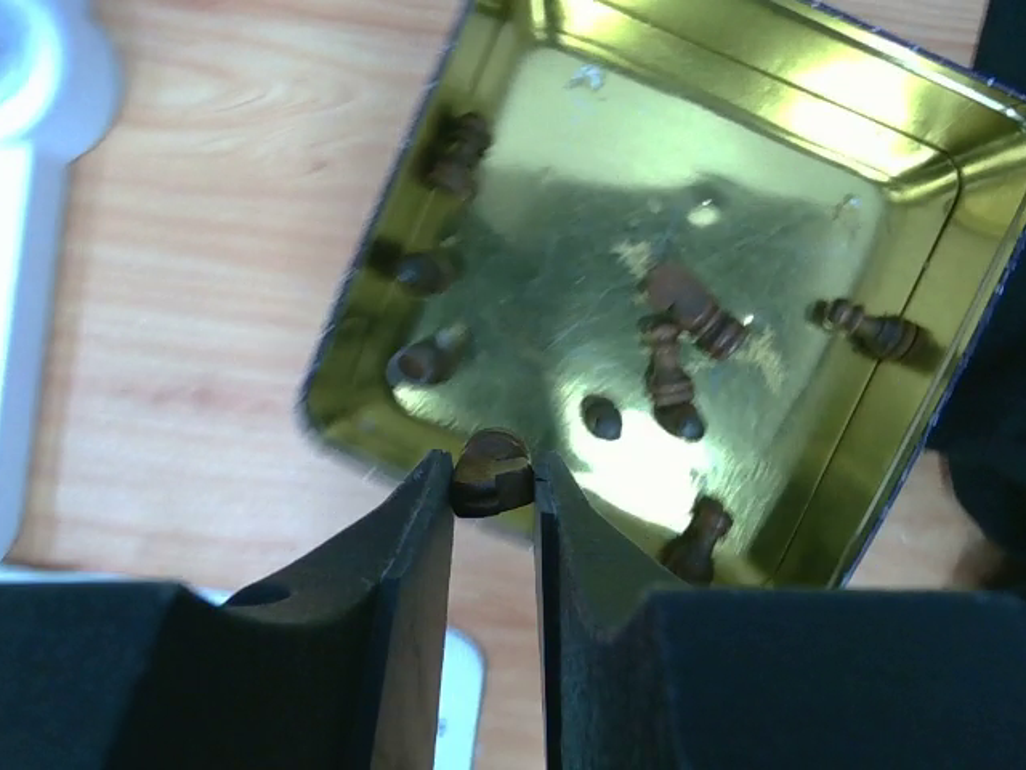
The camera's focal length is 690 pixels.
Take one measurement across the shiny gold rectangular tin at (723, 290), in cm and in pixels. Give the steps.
True size ≈ 17.7 cm
Endpoints: (404, 151), (946, 388)
Size in pixels = √((946 − 404)² + (388 − 151)²) = 592 px
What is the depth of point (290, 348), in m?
0.254
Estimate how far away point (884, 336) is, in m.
0.228
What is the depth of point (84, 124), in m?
0.239
